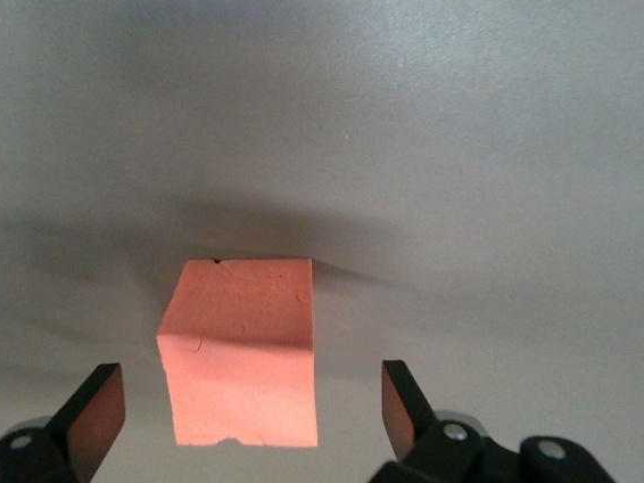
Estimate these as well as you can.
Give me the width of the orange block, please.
I'd put it at 5.6cm.
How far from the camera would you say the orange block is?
Maybe 16.1cm.
